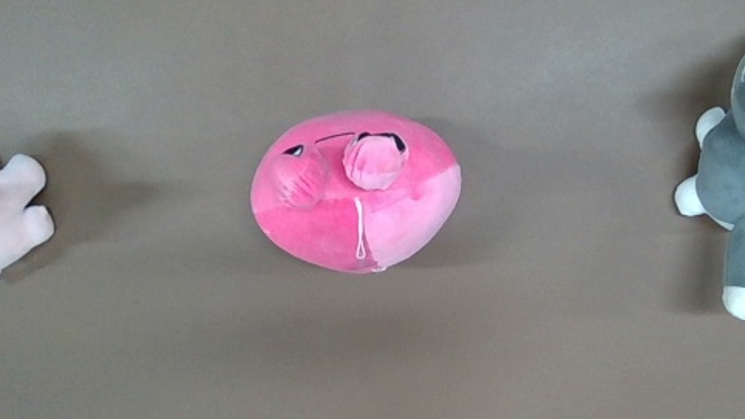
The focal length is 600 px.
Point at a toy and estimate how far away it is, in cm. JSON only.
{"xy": [5, 229], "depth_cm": 59.1}
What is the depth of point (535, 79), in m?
0.609
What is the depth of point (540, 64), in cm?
60.6
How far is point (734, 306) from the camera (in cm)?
53.5
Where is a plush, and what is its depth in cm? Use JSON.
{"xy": [356, 187], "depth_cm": 47.7}
